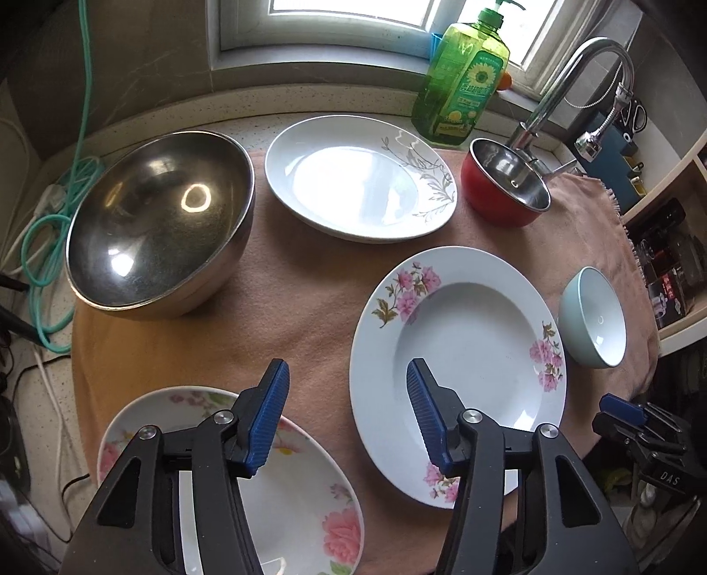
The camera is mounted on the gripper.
- From the surface at [264, 201], how far is the surface at [123, 342]? Measure in cm. No need to be exact. Just the number.
= 17
- Please tell me whether the surface at [123, 342] or the surface at [438, 210] is farther from the camera.
= surface at [438, 210]
- Where along the depth axis is the surface at [195, 88], counting from the camera? Measure in cm. No need to be exact. Just the number.
= 25
- How far is the surface at [143, 173] from where the picture was taken? Measure in cm. No need to be exact. Just the number.
= 15
